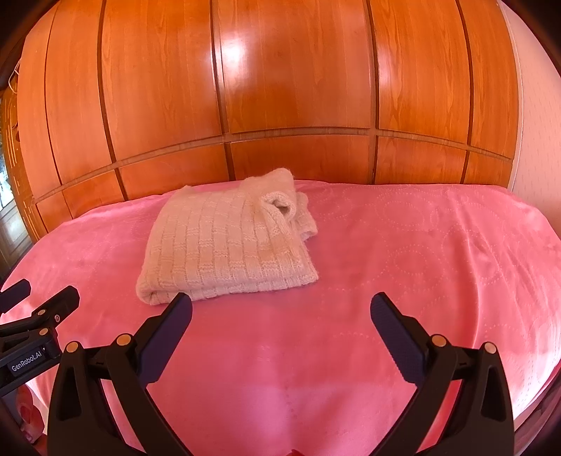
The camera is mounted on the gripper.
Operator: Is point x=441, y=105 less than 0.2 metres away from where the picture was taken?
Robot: no
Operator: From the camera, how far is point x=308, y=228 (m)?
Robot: 0.274 metres
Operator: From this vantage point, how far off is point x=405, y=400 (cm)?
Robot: 12.9 centimetres
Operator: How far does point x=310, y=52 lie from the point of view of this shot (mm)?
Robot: 300 millimetres
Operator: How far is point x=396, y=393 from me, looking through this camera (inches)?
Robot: 5.4 inches
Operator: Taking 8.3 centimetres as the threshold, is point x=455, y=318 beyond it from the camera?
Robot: yes
